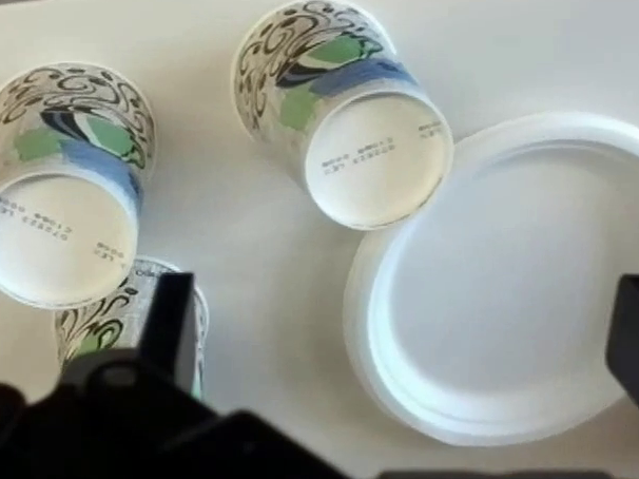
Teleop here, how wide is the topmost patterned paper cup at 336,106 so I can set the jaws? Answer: 62 millimeters wide.
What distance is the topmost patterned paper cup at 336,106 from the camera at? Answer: The topmost patterned paper cup at 336,106 sits about 289 millimeters away.
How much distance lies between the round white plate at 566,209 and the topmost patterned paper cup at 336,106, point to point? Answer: 229 millimeters
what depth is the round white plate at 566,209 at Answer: 456 millimeters, roughly.
